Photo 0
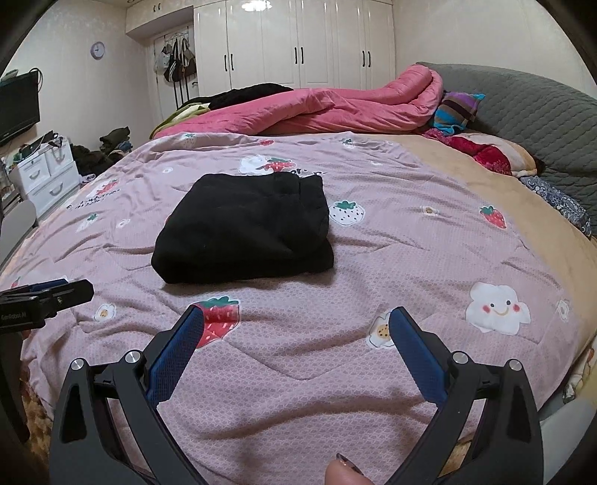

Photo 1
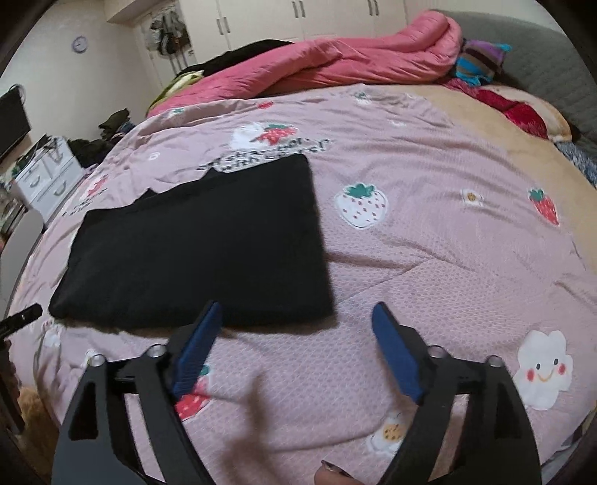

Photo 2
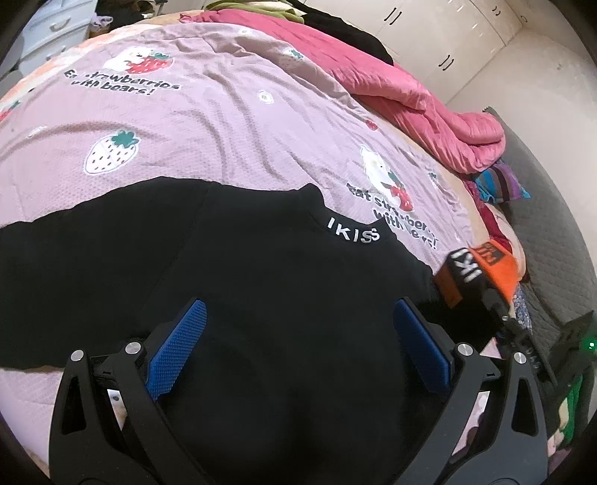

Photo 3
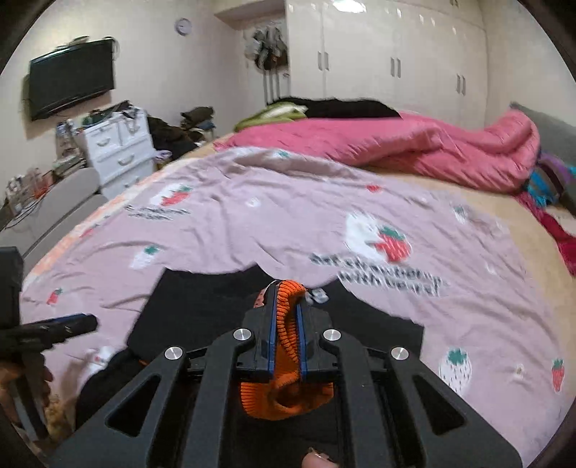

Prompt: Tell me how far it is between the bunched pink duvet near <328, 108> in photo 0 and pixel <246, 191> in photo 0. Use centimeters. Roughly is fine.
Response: 89 centimeters

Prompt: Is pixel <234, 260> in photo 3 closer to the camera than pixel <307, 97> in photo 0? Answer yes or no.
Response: yes

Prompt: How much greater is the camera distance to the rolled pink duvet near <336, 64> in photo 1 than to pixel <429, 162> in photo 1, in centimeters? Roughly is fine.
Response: 44 centimeters

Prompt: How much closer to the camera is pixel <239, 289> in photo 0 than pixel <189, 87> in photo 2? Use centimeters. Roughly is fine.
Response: 6 centimeters

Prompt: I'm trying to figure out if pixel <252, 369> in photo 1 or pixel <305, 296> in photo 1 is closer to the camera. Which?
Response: pixel <252, 369> in photo 1

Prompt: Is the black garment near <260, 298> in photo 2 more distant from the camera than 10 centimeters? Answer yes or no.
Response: yes

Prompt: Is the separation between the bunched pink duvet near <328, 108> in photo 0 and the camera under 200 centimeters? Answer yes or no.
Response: yes

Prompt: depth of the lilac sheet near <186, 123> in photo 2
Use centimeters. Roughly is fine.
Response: 25 centimeters

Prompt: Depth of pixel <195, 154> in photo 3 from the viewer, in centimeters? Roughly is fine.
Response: 105 centimeters

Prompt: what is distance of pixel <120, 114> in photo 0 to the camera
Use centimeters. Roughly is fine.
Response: 181 centimeters

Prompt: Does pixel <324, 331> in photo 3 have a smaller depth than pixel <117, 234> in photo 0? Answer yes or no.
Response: yes

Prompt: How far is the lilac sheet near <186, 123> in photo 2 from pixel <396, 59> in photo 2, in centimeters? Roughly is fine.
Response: 262 centimeters

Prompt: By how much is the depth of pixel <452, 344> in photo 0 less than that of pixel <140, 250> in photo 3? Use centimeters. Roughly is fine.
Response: 27 centimeters

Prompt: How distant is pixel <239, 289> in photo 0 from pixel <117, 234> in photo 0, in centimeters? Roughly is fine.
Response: 31 centimeters

